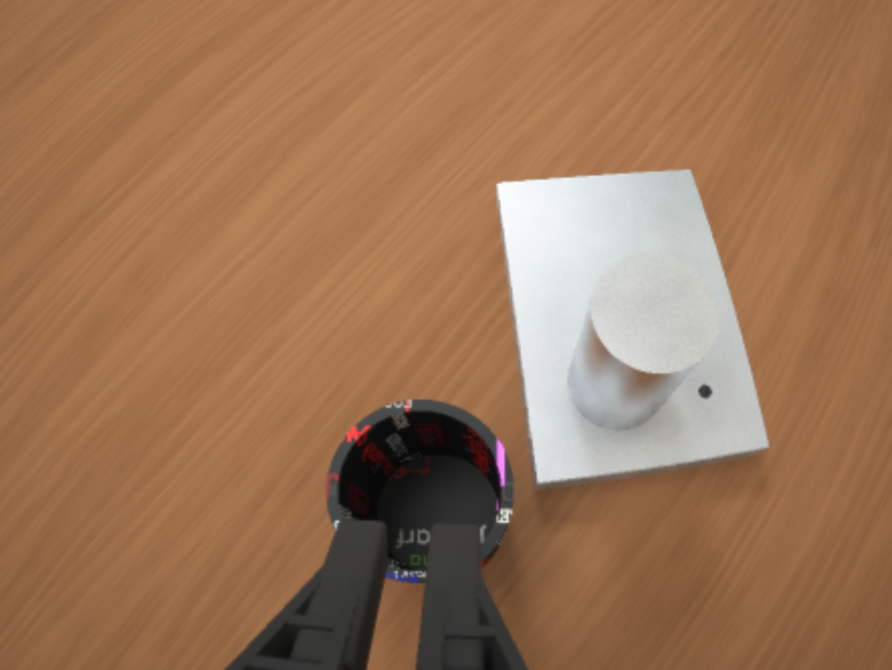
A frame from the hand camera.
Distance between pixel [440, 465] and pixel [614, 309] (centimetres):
8.0
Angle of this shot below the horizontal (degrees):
67
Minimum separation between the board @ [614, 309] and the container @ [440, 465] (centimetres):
0.9
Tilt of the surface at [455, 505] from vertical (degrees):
90
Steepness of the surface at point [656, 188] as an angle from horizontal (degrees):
0
